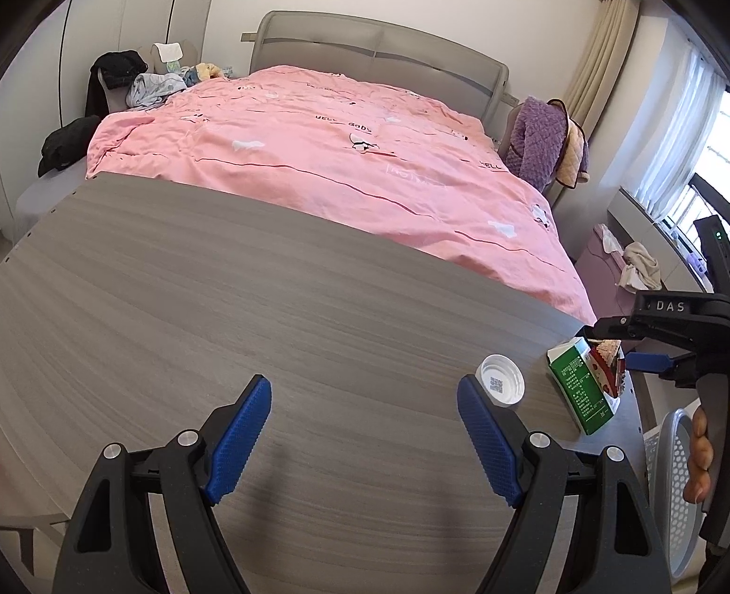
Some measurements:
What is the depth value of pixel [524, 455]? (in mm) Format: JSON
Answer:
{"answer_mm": 66}
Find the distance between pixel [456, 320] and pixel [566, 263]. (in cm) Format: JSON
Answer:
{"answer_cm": 58.2}
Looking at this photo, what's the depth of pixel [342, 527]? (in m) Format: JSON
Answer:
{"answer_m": 0.110}
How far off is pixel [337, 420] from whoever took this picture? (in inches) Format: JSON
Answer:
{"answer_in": 5.9}
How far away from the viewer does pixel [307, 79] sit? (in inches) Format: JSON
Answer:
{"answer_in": 56.1}
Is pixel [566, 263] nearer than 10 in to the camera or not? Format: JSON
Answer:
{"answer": false}
